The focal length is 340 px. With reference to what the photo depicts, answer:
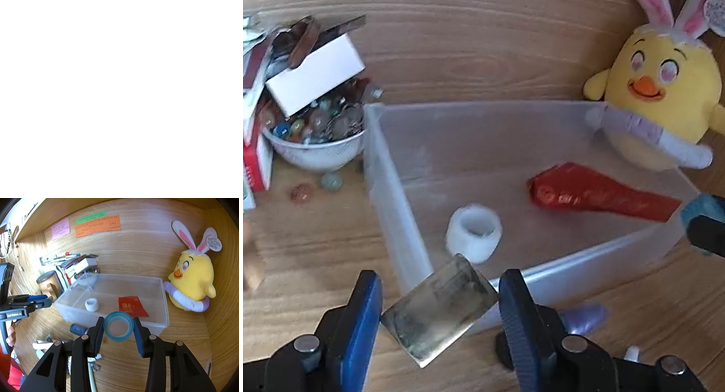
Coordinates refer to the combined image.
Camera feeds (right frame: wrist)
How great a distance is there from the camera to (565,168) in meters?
0.305

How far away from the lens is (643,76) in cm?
34.1

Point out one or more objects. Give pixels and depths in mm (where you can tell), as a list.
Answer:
- clear plastic bin (398,218)
- small flat greyish square card (439,315): 111 mm
- yellow chick plush (663,86): 325 mm
- red envelope (597,195): 271 mm
- white tape roll (474,232): 246 mm

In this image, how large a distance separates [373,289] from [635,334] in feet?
0.714

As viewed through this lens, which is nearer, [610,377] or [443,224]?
[610,377]

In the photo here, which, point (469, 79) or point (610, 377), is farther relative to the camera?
point (469, 79)

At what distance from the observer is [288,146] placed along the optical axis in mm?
223

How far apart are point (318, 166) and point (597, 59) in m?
0.371

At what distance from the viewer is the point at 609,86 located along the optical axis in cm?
39.8

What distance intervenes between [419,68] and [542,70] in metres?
0.157

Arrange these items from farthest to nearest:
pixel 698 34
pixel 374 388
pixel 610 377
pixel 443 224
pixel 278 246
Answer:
pixel 698 34 → pixel 443 224 → pixel 278 246 → pixel 374 388 → pixel 610 377

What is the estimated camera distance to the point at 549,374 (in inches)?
2.86

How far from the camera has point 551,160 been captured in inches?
14.25

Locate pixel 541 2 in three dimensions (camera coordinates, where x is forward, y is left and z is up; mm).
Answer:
(330, -69, 212)

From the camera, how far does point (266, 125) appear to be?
22.1 cm

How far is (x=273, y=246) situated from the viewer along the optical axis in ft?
0.702

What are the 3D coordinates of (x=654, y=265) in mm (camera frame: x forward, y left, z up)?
(290, -164, -65)

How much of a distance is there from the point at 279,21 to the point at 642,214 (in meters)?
0.342
